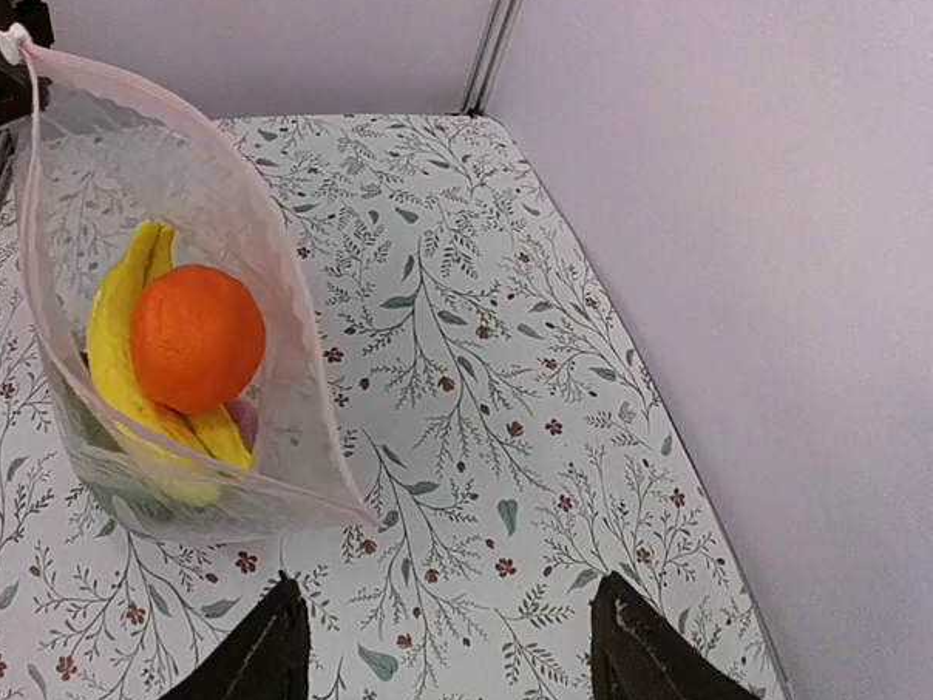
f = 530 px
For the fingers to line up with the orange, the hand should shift 112 millimetres to the left.
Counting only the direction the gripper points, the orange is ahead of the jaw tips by 141 millimetres.
